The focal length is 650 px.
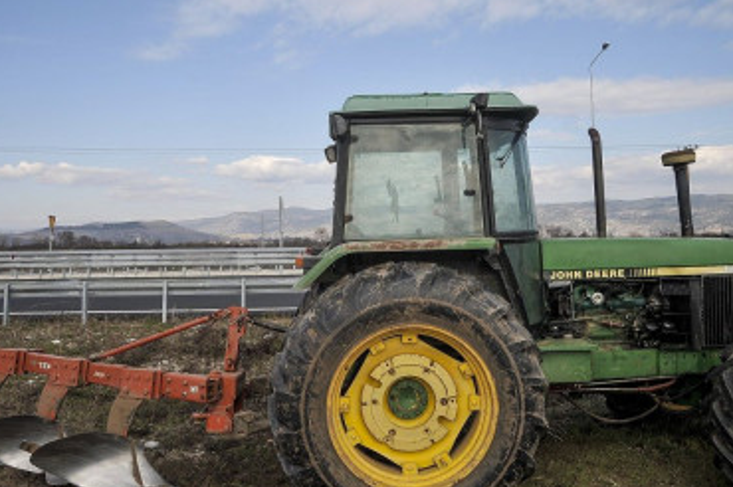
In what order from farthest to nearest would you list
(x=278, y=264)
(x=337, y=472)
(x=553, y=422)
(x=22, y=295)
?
(x=278, y=264)
(x=22, y=295)
(x=553, y=422)
(x=337, y=472)

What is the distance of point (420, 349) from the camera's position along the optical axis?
3.69 metres

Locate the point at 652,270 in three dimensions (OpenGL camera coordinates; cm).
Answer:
(202, -18, -463)

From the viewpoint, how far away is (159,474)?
4609mm

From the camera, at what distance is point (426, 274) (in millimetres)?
3606

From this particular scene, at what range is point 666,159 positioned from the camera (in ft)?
15.6

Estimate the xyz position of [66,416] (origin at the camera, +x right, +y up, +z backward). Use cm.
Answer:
(-277, -159, -610)

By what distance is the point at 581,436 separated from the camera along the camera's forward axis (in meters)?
5.16

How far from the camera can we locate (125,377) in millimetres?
4433

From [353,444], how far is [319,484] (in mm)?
271

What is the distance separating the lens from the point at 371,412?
3.67 m

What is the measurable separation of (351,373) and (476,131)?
166 cm

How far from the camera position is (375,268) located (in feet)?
12.2

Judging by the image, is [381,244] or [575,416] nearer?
[381,244]

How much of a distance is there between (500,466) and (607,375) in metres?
1.15

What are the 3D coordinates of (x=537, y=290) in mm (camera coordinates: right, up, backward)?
(1162, -310, -4441)

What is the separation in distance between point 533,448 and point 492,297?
804 mm

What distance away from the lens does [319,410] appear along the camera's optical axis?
11.6ft

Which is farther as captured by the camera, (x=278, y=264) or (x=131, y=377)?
(x=278, y=264)

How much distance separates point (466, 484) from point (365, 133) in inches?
83.4

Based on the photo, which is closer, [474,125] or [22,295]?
[474,125]

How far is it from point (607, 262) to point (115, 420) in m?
3.52

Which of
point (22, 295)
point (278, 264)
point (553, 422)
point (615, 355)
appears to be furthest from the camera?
point (278, 264)
